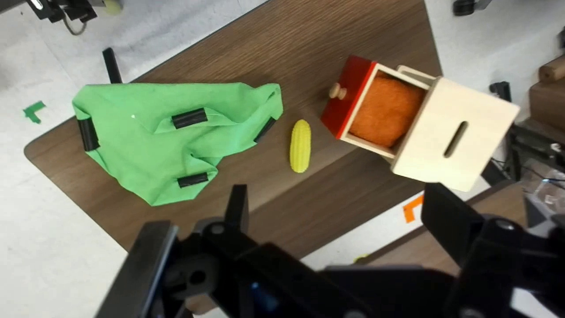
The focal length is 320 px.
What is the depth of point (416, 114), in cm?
41.7
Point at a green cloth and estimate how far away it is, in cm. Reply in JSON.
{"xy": [150, 132], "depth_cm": 47.9}
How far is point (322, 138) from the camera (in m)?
0.547
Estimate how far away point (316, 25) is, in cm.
46.3
